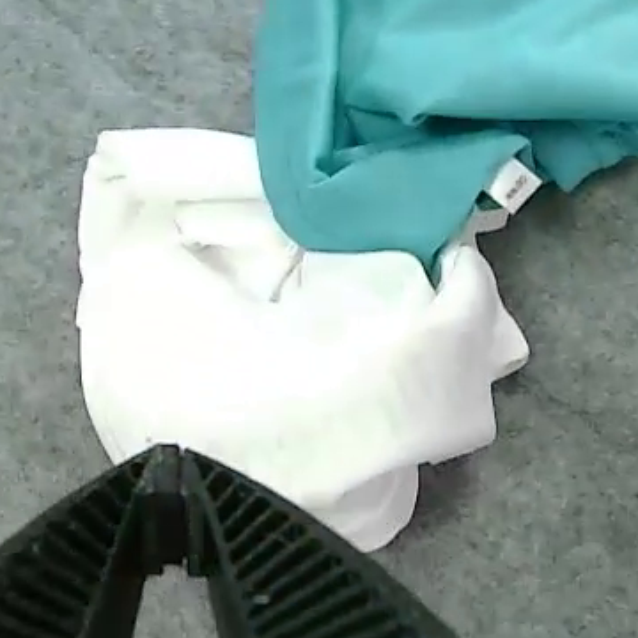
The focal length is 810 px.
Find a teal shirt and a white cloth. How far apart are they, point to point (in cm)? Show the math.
Teal shirt: at (427, 59), depth ≈ 26.3 cm
White cloth: at (321, 371), depth ≈ 25.8 cm
Offset in the image plane ≈ 10.7 cm
Depth offset = 26.3 − 25.8 = 0.5 cm
Straight-line distance = √(offset in the image plane² + depth offset²) = √(10.7² + 0.5²) = 10.7 cm
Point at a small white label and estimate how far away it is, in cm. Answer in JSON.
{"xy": [514, 183], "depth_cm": 26.0}
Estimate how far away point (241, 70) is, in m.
0.33
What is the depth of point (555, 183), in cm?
30.6
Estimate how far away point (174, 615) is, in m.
0.30
